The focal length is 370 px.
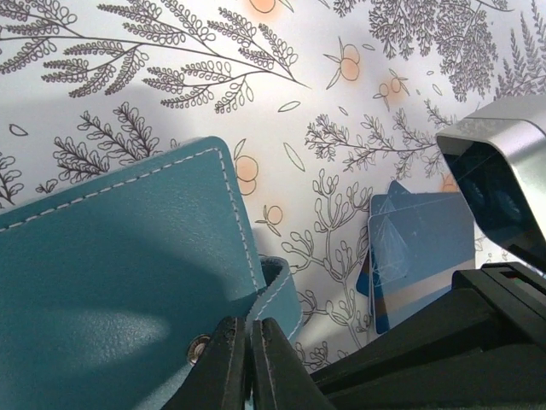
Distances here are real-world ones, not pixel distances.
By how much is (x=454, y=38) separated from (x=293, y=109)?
118 millimetres

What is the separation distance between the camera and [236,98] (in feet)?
0.408

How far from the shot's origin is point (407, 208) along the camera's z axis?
0.180m

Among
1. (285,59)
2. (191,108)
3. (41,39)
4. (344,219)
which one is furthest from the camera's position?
(344,219)

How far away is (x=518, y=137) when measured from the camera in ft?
0.295

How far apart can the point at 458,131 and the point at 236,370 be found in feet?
0.296

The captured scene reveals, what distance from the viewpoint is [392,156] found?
173 millimetres

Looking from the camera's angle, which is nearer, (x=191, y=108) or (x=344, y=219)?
(x=191, y=108)

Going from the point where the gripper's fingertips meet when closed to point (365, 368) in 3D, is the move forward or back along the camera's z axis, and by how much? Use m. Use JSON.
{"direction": "forward", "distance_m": 0.025}

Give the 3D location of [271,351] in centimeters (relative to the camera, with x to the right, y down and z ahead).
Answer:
(0.0, 2.8, 7.2)

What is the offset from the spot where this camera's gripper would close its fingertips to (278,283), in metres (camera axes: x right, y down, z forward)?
(0.007, -0.012, 0.013)

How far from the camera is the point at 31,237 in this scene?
7.0 centimetres

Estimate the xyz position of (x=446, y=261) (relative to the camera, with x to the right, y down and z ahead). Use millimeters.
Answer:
(91, 30, 202)

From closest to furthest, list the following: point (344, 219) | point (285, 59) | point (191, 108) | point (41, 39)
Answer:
1. point (41, 39)
2. point (191, 108)
3. point (285, 59)
4. point (344, 219)

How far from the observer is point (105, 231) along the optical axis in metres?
0.078

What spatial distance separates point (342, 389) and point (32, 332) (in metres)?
0.094

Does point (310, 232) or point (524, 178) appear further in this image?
point (310, 232)

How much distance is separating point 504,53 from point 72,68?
24.3 cm

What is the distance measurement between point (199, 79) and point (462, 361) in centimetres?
11.4

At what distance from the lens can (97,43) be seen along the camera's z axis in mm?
98

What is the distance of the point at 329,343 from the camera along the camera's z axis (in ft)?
0.507

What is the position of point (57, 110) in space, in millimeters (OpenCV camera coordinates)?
(-57, -25, 92)

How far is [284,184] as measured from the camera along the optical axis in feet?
0.451

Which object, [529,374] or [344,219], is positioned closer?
[529,374]

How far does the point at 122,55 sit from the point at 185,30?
0.022 meters

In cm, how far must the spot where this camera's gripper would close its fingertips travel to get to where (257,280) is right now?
1.5

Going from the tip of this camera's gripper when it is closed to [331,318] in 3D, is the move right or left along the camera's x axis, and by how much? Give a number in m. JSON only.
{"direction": "right", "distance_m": 0.030}
